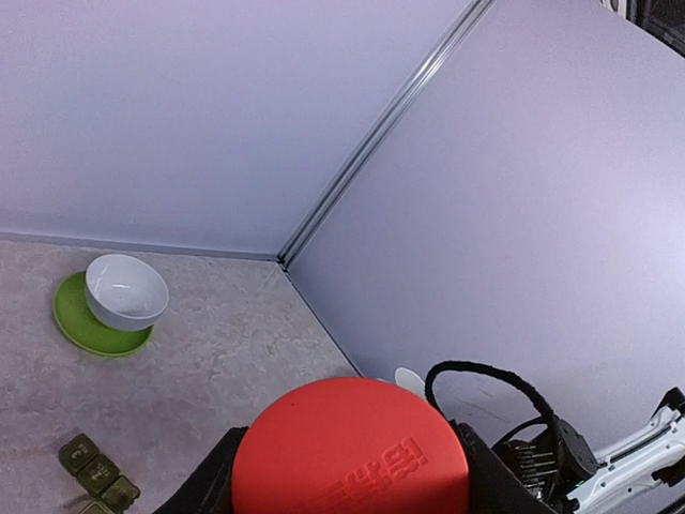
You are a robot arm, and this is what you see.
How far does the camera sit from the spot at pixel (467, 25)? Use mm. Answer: 701mm
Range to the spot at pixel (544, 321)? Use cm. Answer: 61.1cm
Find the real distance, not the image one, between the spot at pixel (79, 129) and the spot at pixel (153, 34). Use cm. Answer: 16.8cm
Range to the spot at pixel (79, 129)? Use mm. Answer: 423mm
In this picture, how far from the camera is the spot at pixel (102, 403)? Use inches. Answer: 14.1in
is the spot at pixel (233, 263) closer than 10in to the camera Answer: no
